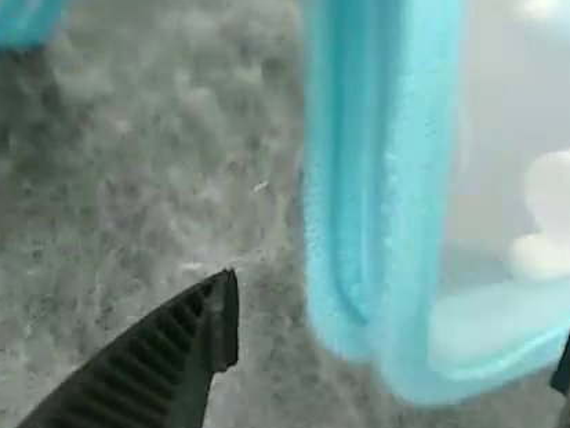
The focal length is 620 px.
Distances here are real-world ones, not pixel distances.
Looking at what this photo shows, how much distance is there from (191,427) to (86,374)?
0.019 m

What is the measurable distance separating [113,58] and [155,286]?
56mm

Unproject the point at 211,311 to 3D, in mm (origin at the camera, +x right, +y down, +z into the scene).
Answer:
(-14, 18, 116)

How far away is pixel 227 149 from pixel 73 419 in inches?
3.28

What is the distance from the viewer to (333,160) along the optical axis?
0.163 meters

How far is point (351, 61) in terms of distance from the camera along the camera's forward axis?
15.9cm

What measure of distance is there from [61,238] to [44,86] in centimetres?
3.6

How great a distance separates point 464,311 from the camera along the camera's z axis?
0.175m

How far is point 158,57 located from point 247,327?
72 mm

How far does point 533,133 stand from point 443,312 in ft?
0.194

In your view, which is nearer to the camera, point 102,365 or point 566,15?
point 102,365

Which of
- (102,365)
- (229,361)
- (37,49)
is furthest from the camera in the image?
(37,49)

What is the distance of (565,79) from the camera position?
0.180 metres

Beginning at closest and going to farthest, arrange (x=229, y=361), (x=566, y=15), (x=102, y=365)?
(x=102, y=365) < (x=229, y=361) < (x=566, y=15)

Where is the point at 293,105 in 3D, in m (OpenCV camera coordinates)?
(0.002, -0.028, 0.162)

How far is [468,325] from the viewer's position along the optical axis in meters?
0.172

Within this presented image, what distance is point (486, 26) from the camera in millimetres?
174

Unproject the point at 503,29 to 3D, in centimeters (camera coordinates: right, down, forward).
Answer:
(6.2, -5.2, 17.5)

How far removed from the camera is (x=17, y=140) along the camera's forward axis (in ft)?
0.480

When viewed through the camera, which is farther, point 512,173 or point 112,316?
point 512,173

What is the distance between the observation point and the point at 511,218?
7.20 inches

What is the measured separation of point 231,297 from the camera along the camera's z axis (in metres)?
0.124
